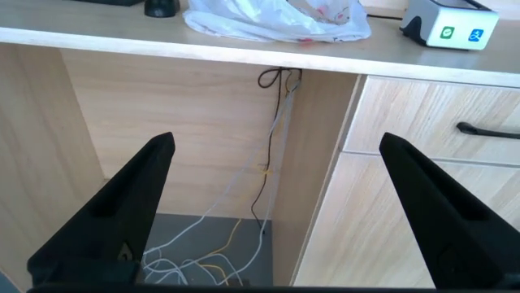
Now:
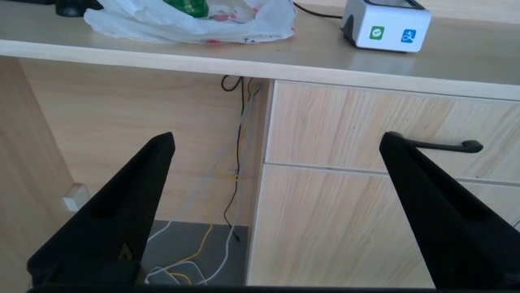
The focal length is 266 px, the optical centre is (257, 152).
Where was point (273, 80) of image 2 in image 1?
[364, 76]
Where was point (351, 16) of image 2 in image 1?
[417, 17]
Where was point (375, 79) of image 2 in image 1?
[457, 74]
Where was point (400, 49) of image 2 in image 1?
[467, 47]
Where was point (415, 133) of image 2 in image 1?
[483, 123]
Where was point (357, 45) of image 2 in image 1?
[428, 44]
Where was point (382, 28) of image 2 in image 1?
[452, 28]
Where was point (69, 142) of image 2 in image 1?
[103, 139]
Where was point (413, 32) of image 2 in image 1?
[481, 31]
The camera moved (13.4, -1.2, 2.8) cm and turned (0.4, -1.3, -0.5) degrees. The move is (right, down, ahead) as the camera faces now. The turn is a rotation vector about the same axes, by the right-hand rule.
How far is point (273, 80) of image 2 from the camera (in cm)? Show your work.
Same point in image 1: (364, 76)
Lens distortion: small
Without the rotation = (364, 76) rotated by (-0.4, 1.3, 0.5) degrees = (372, 78)
Parallax in x = 372 - 273 = 99 px
Pixels from centre = 372 - 257 = 115 px
Depth = (focal length · move right - pixels from centre · move ahead) / parallax = (266 · 13.4 - 115 · 2.8) / 99 = (3564.4 - 322) / 99 = 3242.4 / 99 = 32.8 cm
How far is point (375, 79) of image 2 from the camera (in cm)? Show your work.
Same point in image 1: (457, 74)
Lens distortion: small
Without the rotation = (457, 74) rotated by (-0.4, 1.3, 0.5) degrees = (467, 76)
Parallax in x = 467 - 375 = 92 px
Pixels from centre = 467 - 257 = 210 px
Depth = (focal length · move right - pixels from centre · move ahead) / parallax = (266 · 13.4 - 210 · 2.8) / 92 = (3564.4 - 588) / 92 = 2976.4 / 92 = 32.4 cm
